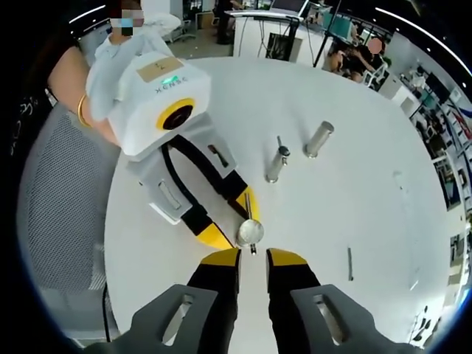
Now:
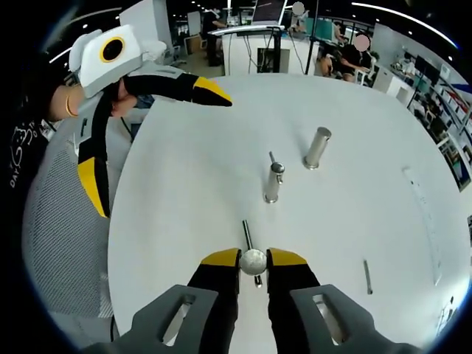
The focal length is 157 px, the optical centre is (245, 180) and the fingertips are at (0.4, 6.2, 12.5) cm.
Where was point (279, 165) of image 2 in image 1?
[286, 149]
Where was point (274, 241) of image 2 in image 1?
[271, 218]
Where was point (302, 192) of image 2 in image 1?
[300, 177]
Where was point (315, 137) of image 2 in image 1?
[318, 129]
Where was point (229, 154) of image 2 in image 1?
[236, 132]
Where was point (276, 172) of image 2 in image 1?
[283, 154]
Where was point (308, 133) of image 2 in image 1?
[311, 124]
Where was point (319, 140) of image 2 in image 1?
[322, 133]
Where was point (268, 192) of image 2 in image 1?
[269, 172]
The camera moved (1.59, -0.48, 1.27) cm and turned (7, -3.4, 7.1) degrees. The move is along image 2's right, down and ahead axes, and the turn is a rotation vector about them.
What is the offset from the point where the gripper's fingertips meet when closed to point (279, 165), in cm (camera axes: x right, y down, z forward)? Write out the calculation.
In image 1: (286, 149)
Lens distortion: small
With the camera's turn undone = (286, 149) rotated by (-7, 3.4, -7.1) degrees = (292, 163)
Disparity in x = 292 - 279 = 13 px
Pixels from centre = 292 - 245 = 47 px
Depth = (focal length × move right - pixels from centre × move ahead) / disparity = (157 × 1.59 - 47 × 1.27) / 13 = (249.63 - 59.69) / 13 = 189.94 / 13 = 14.6 cm
Right of the camera = (x - centre x) × depth / focal length = (279 - 245) × 14.6 / 157 = 3.2 cm
Down from the camera = (y - centre y) × depth / focal length = (165 - 180) × 14.6 / 157 = -1.4 cm
Offset = (right, down, depth) - fingertips = (3.2, -1.4, 14.6) - (0.4, 6.2, 12.5) = (2.8, -7.6, 2.1) cm
Between the fingers? no
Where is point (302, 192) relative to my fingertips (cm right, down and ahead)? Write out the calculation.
In image 1: (300, 177)
Lens distortion: small
With the camera's turn undone = (300, 177) rotated by (-7, 3.4, -7.1) degrees = (311, 189)
Disparity in x = 311 - 302 = 9 px, too small to triangulate
Estimated depth ≈ 19.6 cm
Right of the camera ≈ 7.5 cm
Down from the camera ≈ 1.6 cm
Offset = (right, down, depth) - fingertips = (7.5, 1.6, 19.6) - (0.4, 6.2, 12.5) = (7.1, -4.6, 7.1) cm
Between the fingers? no
